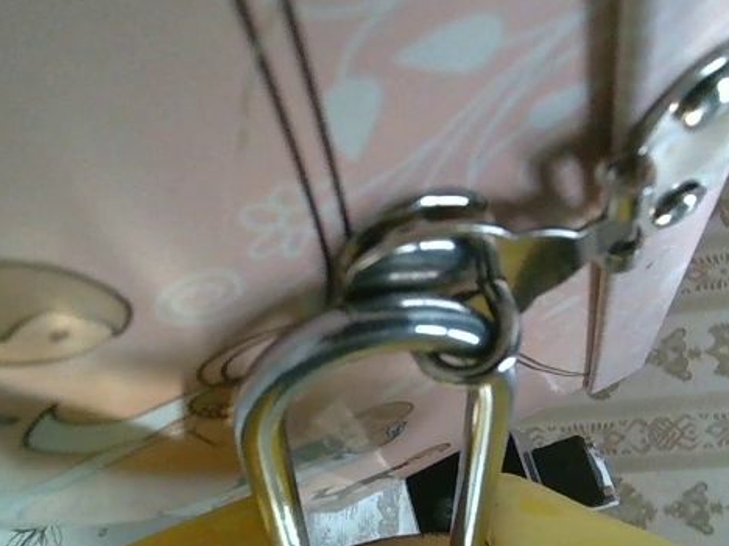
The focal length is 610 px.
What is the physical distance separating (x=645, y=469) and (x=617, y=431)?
0.041m

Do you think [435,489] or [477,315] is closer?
[477,315]

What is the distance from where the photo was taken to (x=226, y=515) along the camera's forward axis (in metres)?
0.080

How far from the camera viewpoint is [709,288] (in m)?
0.526

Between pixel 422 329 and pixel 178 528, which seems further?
pixel 178 528

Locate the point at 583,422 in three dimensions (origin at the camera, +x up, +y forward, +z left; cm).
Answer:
(-13.9, 55.4, -20.3)

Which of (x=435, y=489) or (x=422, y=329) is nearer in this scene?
(x=422, y=329)

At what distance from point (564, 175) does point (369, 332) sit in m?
0.023

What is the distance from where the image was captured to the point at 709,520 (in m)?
0.516

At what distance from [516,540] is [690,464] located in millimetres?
546

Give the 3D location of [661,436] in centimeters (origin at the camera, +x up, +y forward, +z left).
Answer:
(-14.7, 53.3, -26.8)

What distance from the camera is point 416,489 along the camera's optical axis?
196 millimetres

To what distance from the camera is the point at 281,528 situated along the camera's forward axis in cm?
6.5

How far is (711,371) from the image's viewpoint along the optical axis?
1.712 feet

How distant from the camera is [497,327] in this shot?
58 mm

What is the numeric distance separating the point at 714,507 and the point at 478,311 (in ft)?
1.909

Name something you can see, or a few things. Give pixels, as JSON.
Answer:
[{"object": "hasp ring", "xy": [421, 234]}]

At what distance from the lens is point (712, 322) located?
523 millimetres
